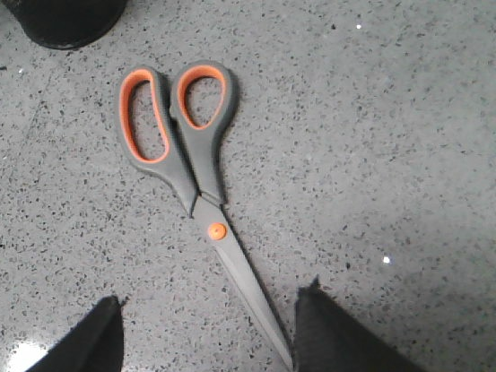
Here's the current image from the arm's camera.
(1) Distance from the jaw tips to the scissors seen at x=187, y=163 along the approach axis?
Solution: Counting only the direction the gripper points, the scissors seen at x=187, y=163 is ahead of the jaw tips by 157 millimetres.
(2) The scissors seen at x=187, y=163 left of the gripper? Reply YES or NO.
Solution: YES
